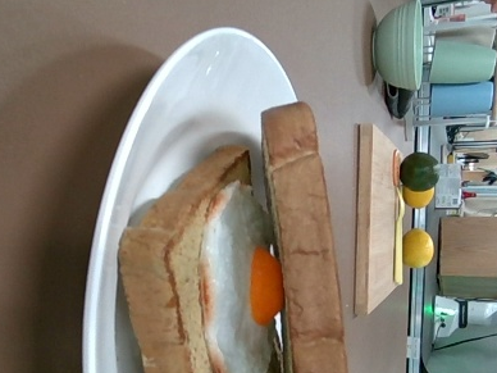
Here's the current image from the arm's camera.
The green bowl at pixel (400, 31) width (millimeters)?
61 millimeters

Along its longest axis, how long is the green bowl at pixel (400, 31) (millimeters)?
103 millimeters

distance the green bowl at pixel (400, 31) and the plate at pixel (206, 96)
Measure in millimeters.
556 millimeters

Next, the distance between the fried egg at pixel (241, 274) and the cutting board at pixel (377, 199). Measure in millimeters.
506 millimeters

